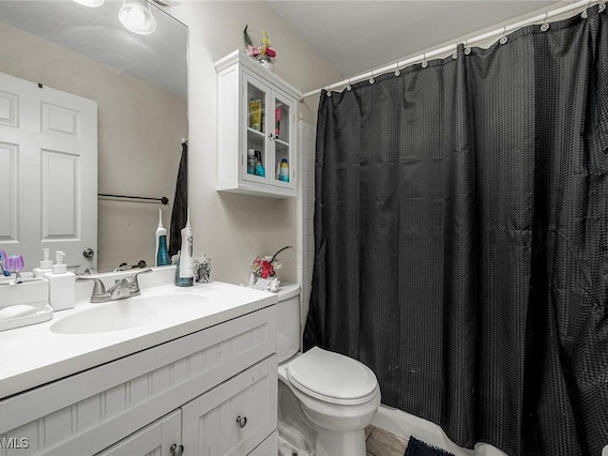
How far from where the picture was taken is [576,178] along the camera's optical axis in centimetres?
108

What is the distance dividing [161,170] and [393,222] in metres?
1.17

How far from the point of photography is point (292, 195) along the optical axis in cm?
160

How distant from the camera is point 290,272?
1804 mm

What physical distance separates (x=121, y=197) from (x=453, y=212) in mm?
1428

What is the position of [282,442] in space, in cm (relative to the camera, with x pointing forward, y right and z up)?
(134, -11, -105)

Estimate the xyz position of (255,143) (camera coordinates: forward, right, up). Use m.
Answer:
(1.39, -0.25, 0.43)

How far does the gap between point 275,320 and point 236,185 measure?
2.05 feet

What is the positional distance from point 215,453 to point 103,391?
410mm

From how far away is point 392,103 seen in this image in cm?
153

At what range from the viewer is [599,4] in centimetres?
107

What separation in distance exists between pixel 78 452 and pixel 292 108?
1.58m

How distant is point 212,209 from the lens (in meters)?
1.32

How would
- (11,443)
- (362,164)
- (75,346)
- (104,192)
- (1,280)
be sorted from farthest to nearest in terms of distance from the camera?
(362,164) → (104,192) → (1,280) → (75,346) → (11,443)

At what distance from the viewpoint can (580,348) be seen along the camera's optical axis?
3.44ft

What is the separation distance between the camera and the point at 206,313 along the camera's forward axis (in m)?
0.76

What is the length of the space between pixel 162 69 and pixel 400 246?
54.7 inches

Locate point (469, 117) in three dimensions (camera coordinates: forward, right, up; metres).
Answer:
(1.29, 0.77, 0.51)

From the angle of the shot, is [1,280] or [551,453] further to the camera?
[551,453]

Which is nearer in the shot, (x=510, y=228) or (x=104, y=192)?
(x=104, y=192)

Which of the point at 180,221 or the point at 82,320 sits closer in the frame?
the point at 82,320

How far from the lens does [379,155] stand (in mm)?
1565

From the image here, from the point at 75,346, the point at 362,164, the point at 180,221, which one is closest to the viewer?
the point at 75,346
